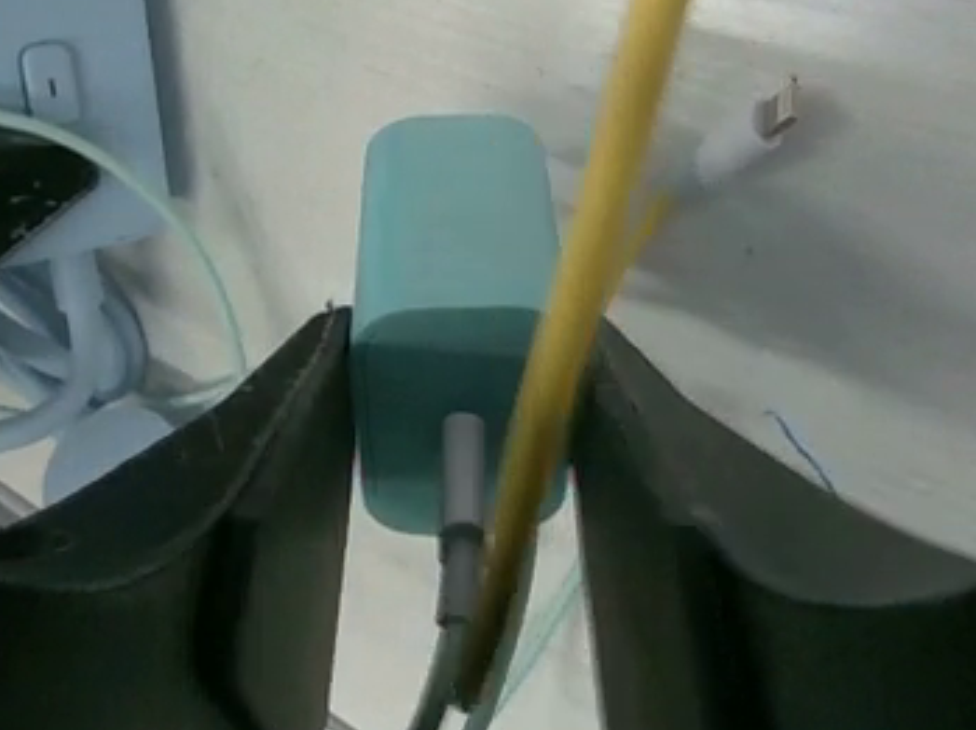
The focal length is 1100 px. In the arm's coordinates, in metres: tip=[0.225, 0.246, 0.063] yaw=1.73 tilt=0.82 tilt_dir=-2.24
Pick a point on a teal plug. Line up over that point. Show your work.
Teal plug: at (451, 261)
Spot straight below the gripper: (462, 340)
Error right in the picture ≈ 0.006 m
Error up in the picture ≈ 0.015 m
Picture right, in the arm's axes = (cos(yaw), sin(yaw)) = (cos(1.73), sin(1.73)) = (-0.159, 0.987)
Picture up, in the arm's axes = (-sin(yaw), cos(yaw)) = (-0.987, -0.159)
Move = error right × picture right + error up × picture up = 0.006 × (-0.159, 0.987) + 0.015 × (-0.987, -0.159) = (-0.016, 0.004) m
Goal = tip + move = (0.225, 0.246) + (-0.016, 0.004) = (0.209, 0.250) m
Distance to move = √((-0.016)² + 0.004²) = 0.016 m
Lined up already (within 0.02 m)? 0.016 < 0.02, so yes
